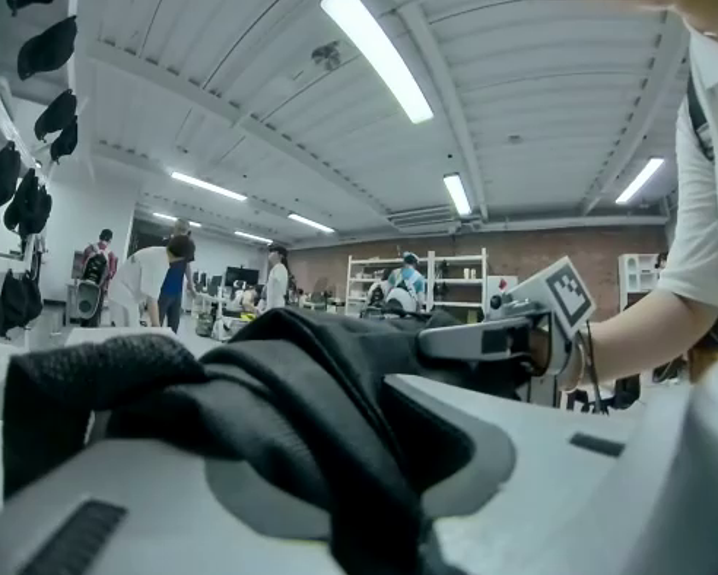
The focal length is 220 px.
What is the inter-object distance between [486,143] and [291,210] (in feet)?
12.255

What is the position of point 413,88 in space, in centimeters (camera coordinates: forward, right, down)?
(117.5, 38.8, -140.3)

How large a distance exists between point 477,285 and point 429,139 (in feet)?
9.204

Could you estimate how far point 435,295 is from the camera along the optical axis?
13.417ft

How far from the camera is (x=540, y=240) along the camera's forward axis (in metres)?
3.540

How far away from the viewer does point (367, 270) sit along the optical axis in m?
4.894

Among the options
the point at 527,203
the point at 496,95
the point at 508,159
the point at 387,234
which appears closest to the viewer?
the point at 496,95

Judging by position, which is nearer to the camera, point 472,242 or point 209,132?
point 209,132

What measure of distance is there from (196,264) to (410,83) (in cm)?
533.6

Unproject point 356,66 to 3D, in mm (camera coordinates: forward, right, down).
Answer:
(1298, -23, -1805)

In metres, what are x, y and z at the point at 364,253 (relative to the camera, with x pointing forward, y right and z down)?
(4.875, 0.114, -0.770)

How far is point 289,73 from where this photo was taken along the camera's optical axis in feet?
3.718

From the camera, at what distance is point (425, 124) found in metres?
1.939

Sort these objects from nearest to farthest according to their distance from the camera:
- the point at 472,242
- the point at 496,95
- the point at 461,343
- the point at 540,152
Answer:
1. the point at 461,343
2. the point at 496,95
3. the point at 540,152
4. the point at 472,242

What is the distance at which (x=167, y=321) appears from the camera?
2.190 metres

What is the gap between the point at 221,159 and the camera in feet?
8.711

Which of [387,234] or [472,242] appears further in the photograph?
[387,234]

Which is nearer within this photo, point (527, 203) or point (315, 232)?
point (527, 203)

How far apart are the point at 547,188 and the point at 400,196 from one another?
100.73 inches

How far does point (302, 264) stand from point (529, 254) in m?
4.952

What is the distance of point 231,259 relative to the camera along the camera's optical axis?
4.722 m

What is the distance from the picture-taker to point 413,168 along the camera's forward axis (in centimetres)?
283.7

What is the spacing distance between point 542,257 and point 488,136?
9.385 ft
